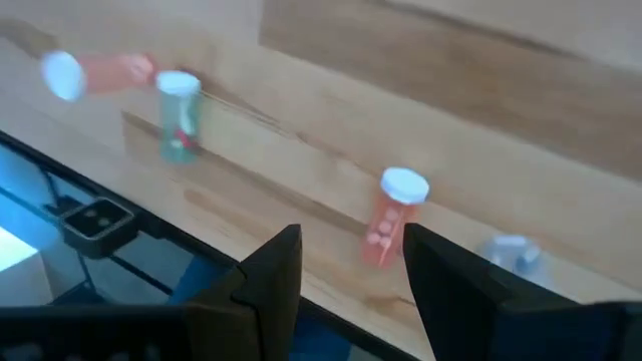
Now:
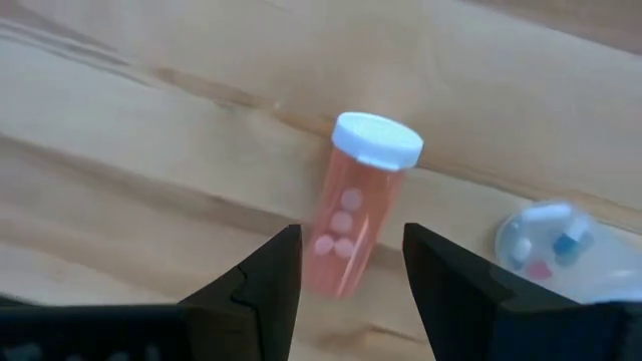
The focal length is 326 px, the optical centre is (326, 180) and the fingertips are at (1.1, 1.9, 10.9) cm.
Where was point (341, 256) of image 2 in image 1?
[382, 246]
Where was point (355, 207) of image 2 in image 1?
[393, 219]
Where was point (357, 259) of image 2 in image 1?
[391, 249]
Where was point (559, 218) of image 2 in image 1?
[518, 245]
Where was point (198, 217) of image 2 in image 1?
[306, 211]
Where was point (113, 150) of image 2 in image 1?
[269, 170]
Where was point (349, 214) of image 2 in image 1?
[389, 222]
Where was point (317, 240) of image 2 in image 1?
[369, 235]
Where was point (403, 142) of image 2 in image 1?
[413, 190]
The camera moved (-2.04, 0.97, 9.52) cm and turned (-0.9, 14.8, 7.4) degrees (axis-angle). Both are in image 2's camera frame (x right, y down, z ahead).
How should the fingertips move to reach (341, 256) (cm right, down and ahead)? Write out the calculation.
In image 1: (382, 246)
Lens distortion: small
Corrected for the turn = (382, 246) rotated by (0.9, -14.8, -7.4) degrees = (305, 238)
Parallax in x = 305 − 341 = -36 px
Pixels from centre = 305 − 326 = -21 px
Depth = (focal length × move right − pixels from centre × move ahead) ÷ parallax = (326 × (-2.04) − (-21) × 9.52) ÷ (-36) = (-665.04 − (-199.92)) ÷ (-36) = -465.12 ÷ (-36) = 12.9 cm
Right of the camera = (x − centre x) × depth ÷ focal length = (341 − 326) × 12.9 ÷ 326 = 0.6 cm
Down from the camera = (y − centre y) × depth ÷ focal length = (256 − 180) × 12.9 ÷ 326 = 3.0 cm
From the fingertips = (right, down, depth) − fingertips = (0.6, 3.0, 12.9) − (1.1, 1.9, 10.9) = (-0.5, 1.1, 2.0) cm
Between the fingers? maybe
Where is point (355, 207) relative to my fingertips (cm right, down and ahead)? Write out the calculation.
In image 1: (393, 219)
Lens distortion: small
Corrected for the turn = (393, 219) rotated by (0.9, -14.8, -7.4) degrees = (312, 210)
Parallax in x = 312 − 355 = -43 px
Pixels from centre = 312 − 326 = -14 px
Depth = (focal length × move right − pixels from centre × move ahead) ÷ parallax = (326 × (-2.04) − (-14) × 9.52) ÷ (-43) = (-665.04 − (-133.28)) ÷ (-43) = -531.76 ÷ (-43) = 12.4 cm
Right of the camera = (x − centre x) × depth ÷ focal length = (355 − 326) × 12.4 ÷ 326 = 1.1 cm
Down from the camera = (y − centre y) × depth ÷ focal length = (207 − 180) × 12.4 ÷ 326 = 1.0 cm
From the fingertips = (right, down, depth) − fingertips = (1.1, 1.0, 12.4) − (1.1, 1.9, 10.9) = (0.0, -0.9, 1.5) cm
Between the fingers? no
